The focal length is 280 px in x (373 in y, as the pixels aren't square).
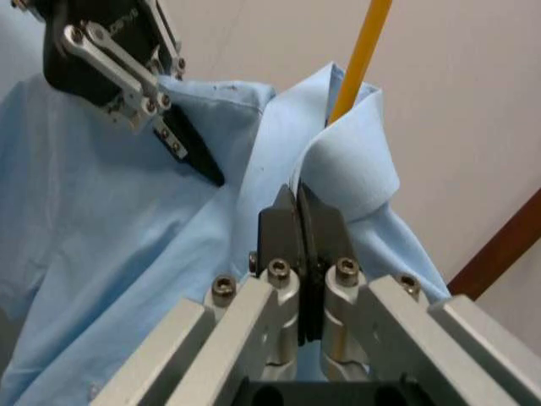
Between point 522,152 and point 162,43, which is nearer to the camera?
point 162,43

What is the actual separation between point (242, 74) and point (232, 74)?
0.03 m

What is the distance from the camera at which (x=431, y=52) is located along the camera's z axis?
0.62 metres

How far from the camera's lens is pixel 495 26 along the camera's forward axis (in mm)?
581

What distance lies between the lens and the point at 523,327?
665mm

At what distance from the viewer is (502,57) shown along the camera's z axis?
0.59m

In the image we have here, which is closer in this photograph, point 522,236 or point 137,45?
point 137,45

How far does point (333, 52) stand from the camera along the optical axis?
0.67m

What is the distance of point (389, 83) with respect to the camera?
2.128 ft

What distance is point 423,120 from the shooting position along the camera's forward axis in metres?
0.64

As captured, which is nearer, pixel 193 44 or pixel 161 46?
pixel 161 46

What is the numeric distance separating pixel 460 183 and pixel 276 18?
0.54 m

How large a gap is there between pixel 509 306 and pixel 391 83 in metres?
0.50

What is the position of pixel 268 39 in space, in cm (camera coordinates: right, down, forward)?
(0.1, -31.6, 70.7)

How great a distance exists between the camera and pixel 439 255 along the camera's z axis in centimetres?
68.0

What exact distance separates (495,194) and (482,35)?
0.879ft

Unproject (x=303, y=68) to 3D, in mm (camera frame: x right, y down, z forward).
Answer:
(89, -255, 695)
